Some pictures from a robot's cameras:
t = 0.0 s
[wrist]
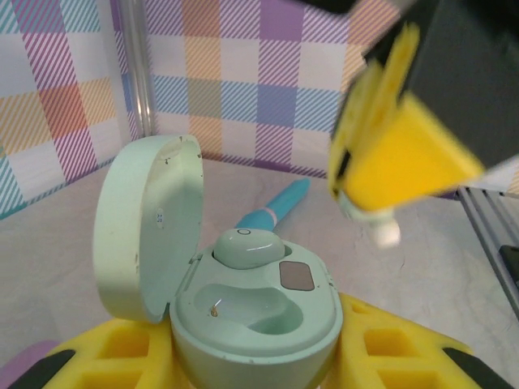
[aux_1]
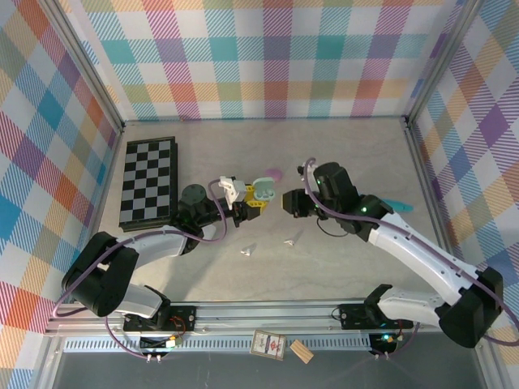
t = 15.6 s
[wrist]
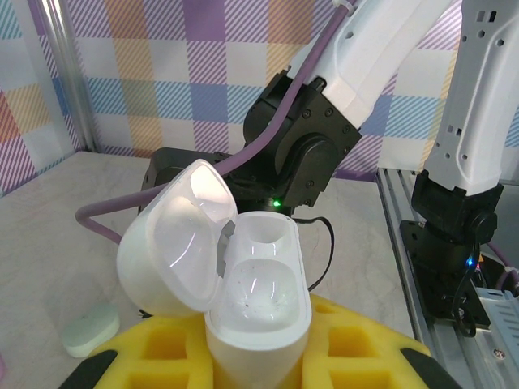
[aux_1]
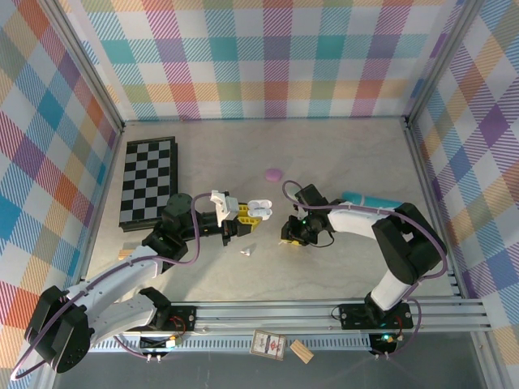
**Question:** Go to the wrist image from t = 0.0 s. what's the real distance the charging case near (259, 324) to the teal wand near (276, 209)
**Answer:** I'd say 41.5 cm.

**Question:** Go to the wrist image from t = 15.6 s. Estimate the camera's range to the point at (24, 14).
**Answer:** 64.5 cm.

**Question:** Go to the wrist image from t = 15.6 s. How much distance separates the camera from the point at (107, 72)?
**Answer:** It's about 75.1 cm away.

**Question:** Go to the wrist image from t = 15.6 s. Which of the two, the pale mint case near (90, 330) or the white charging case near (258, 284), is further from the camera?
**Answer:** the pale mint case

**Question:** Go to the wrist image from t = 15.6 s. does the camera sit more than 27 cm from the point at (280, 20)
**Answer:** yes

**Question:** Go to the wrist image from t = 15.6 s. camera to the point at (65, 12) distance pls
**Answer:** Approximately 69.2 cm.

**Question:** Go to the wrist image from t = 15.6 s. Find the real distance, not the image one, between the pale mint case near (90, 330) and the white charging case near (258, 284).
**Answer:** Close to 33.5 cm.

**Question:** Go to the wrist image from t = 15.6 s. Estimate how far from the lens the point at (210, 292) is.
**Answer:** It's roughly 6.2 cm from the lens.

